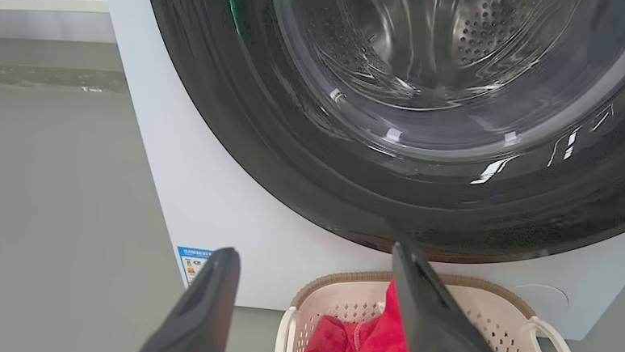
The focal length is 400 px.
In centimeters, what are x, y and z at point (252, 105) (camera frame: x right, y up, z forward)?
(-5.5, 6.4, 36.6)

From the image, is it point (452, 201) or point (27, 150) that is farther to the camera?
point (27, 150)

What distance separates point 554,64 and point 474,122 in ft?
0.271

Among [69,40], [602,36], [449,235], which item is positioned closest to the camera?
[602,36]

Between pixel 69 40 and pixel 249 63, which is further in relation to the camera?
pixel 69 40

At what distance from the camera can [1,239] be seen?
2.219ft

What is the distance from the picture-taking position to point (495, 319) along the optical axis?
464 mm

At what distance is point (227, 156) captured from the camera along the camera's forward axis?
0.424m

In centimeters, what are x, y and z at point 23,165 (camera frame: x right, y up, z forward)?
(-59.7, 2.2, 82.9)

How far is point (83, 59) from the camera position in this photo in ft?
3.546

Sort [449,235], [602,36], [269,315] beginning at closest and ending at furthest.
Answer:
[602,36] < [449,235] < [269,315]

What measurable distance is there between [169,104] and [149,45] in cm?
5.8

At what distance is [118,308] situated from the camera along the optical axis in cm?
58.5

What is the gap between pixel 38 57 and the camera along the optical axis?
1.082 metres

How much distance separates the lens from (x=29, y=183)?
78.5 centimetres

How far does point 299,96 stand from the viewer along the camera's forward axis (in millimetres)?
375

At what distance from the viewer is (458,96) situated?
37.4 cm

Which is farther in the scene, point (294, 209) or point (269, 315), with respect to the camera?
point (269, 315)

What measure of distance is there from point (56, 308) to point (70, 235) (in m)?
0.153

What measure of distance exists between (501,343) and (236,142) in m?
0.378

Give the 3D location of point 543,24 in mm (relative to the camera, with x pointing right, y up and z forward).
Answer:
(194, 127, 327)

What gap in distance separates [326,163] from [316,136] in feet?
0.094

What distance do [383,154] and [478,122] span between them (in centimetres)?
9.5
